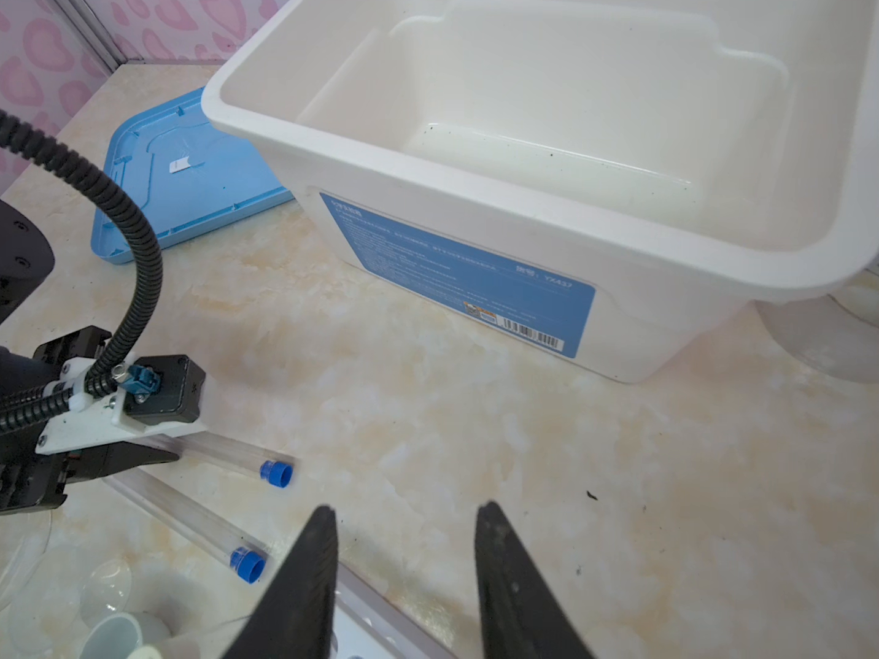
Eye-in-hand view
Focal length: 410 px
- gripper nearer the tube at 174,509 vs the white bin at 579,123: tube
- TCP lateral offset to the tape roll (m; count left as positive): -0.258
- the tape roll forward distance from tips along the gripper's pointing direction (m): 0.139
